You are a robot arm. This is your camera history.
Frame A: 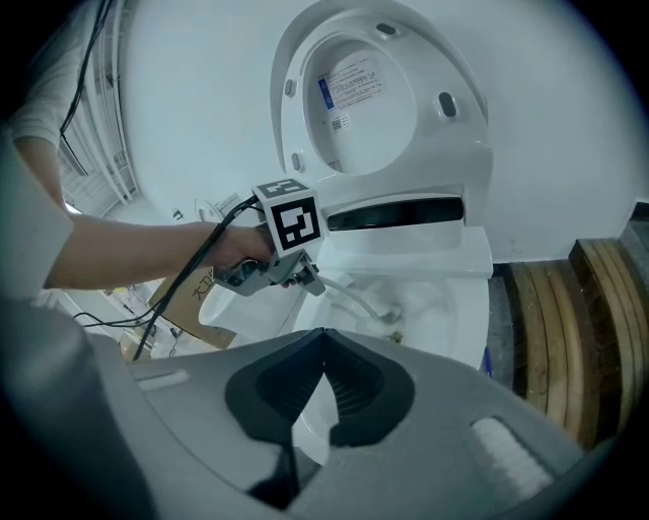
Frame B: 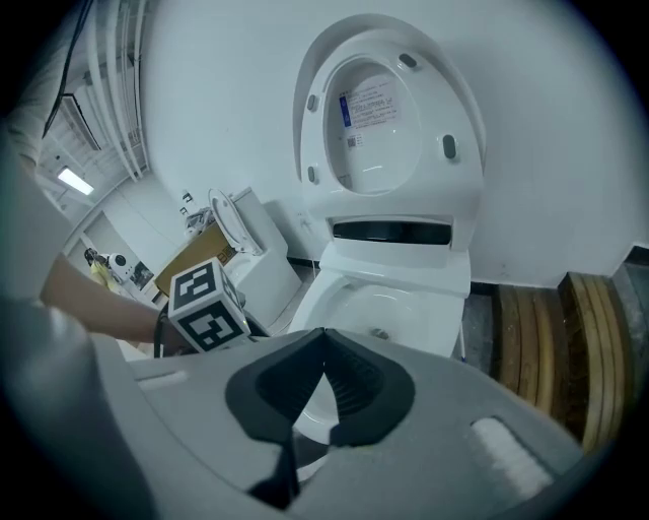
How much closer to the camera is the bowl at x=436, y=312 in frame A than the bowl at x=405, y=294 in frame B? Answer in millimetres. 117 mm
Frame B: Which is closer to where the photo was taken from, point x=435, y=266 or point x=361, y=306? Point x=435, y=266
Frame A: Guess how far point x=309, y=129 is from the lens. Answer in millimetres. 264 mm
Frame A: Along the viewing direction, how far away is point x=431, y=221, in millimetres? 241 mm
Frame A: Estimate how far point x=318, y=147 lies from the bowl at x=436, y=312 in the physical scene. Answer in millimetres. 459 mm
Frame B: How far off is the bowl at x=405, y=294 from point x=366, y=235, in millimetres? 225 mm
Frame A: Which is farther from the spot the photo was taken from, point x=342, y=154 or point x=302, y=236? Point x=342, y=154
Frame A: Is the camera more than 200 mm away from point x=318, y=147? Yes
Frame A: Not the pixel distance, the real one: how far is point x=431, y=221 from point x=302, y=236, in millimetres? 231 mm
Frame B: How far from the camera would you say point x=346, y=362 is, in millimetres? 77 mm
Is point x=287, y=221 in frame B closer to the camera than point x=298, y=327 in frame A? No
